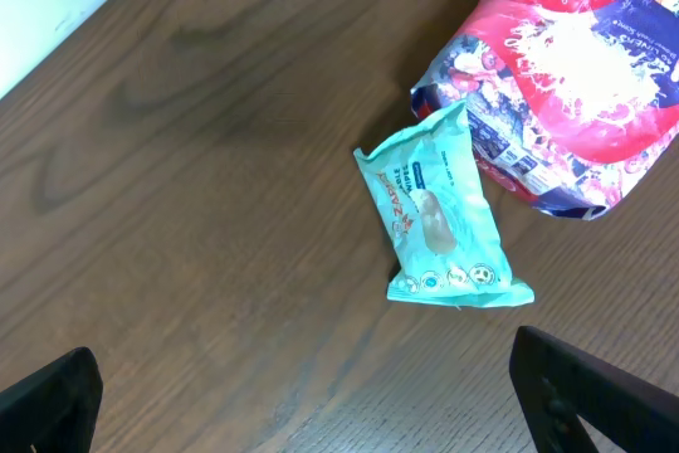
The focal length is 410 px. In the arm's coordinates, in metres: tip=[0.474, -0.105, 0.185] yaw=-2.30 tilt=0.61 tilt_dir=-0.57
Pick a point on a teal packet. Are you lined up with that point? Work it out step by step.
Teal packet: at (420, 171)
Where the gripper would land if lowered straight down: (324, 322)
Gap right in the image ≈ 0.061 m
Gap up in the image ≈ 0.094 m
Image right, in the arm's axes = (cos(yaw), sin(yaw)) = (cos(-2.30), sin(-2.30)) = (-0.666, -0.746)
Image up, in the arm's axes = (-sin(yaw), cos(yaw)) = (0.746, -0.666)
Move = gap right · image right + gap up · image up = 0.061 · (-0.666, -0.746) + 0.094 · (0.746, -0.666) = (0.029, -0.108) m
Goal = tip + move = (0.474, -0.105) + (0.029, -0.108) = (0.503, -0.213) m
Length of the move = √(0.029² + (-0.108)²) = 0.112 m
Lined up (within 0.02 m)? 0.112 ≥ 0.02, so no
